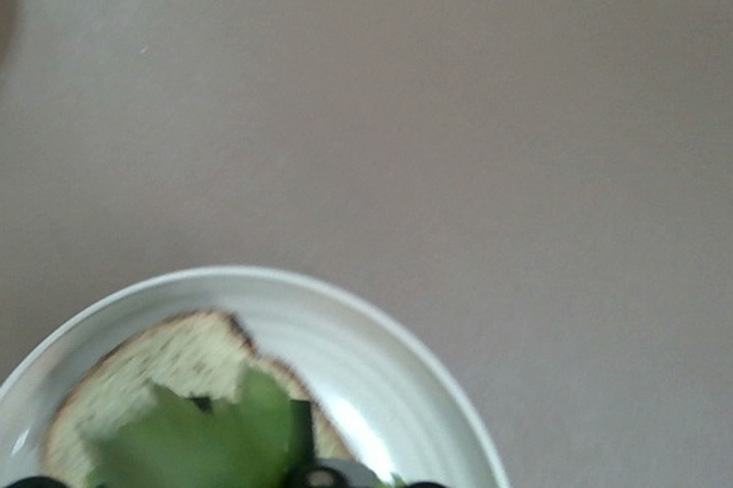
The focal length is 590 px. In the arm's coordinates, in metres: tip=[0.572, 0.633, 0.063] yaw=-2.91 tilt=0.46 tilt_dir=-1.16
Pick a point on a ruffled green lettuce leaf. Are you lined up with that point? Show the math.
Ruffled green lettuce leaf: at (207, 459)
Where the gripper would land: (250, 437)
Offset right in the picture ≈ -0.001 m
Offset up in the picture ≈ -0.003 m
Picture right, in the arm's axes = (cos(yaw), sin(yaw)) = (cos(-2.91), sin(-2.91)) = (-0.973, -0.230)
Picture up, in the arm's axes = (-sin(yaw), cos(yaw)) = (0.230, -0.973)
Move = offset right * picture right + offset up * picture up = -0.001 * (-0.973, -0.230) + (-0.003) * (0.230, -0.973) = (0.000, 0.003) m
Target = tip + move = (0.572, 0.633) + (0.000, 0.003) = (0.572, 0.636) m
Distance to move = sqrt(0.000^2 + 0.003^2) = 0.003 m
Lined up (within 0.02 m)? 0.003 < 0.02, so yes
